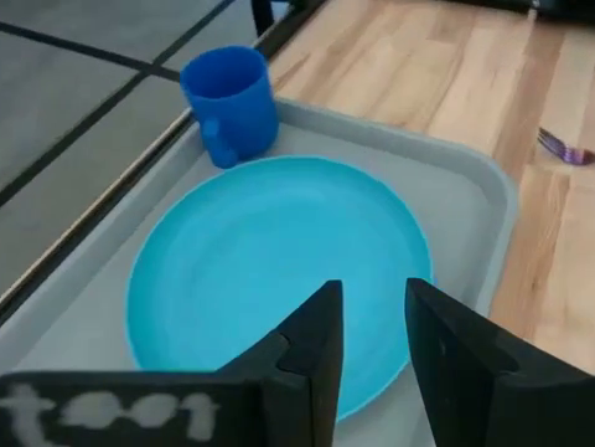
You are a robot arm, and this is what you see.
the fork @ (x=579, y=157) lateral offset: right by 25 centimetres
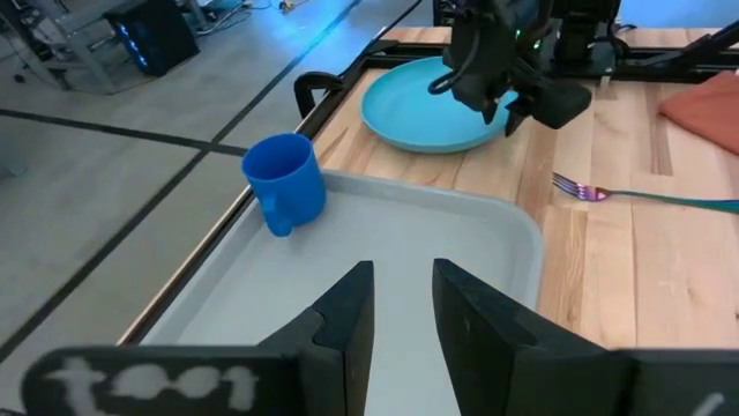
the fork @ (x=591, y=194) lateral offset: right by 26 centimetres
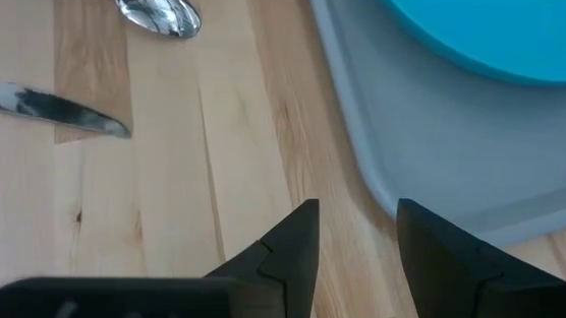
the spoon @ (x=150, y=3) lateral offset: left by 13 centimetres
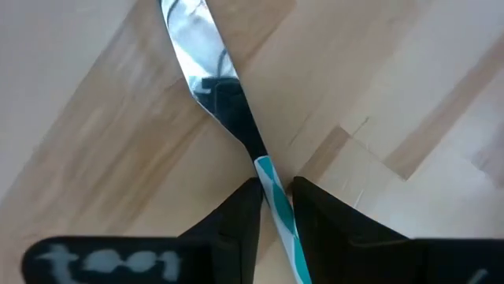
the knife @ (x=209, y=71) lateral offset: left by 3 centimetres
